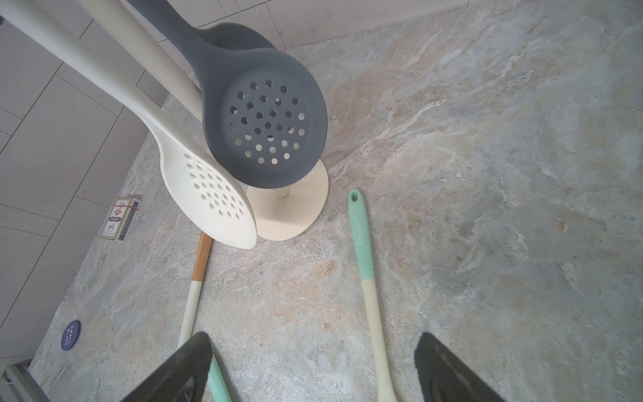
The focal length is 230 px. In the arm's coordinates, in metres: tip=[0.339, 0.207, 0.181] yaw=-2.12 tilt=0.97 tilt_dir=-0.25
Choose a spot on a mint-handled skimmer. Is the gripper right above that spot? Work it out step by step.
Mint-handled skimmer: at (358, 218)
Where the gripper would land: (374, 334)
Gap right in the picture ~ -0.006 m
Gap up in the picture ~ 0.118 m
Picture right, in the arm's axes = (cos(yaw), sin(yaw)) = (cos(-2.12), sin(-2.12)) = (-0.522, -0.853)
Picture up, in the arm's axes = (-sin(yaw), cos(yaw)) = (0.853, -0.522)
Move = gap right * picture right + gap up * picture up = -0.006 * (-0.522, -0.853) + 0.118 * (0.853, -0.522) = (0.104, -0.056) m
New position = tip + move = (0.339, 0.207) + (0.104, -0.056) = (0.443, 0.151) m
Distance to move = sqrt(0.104**2 + (-0.056)**2) = 0.118 m
Lined up (within 0.02 m)? 0.118 >= 0.02, so no
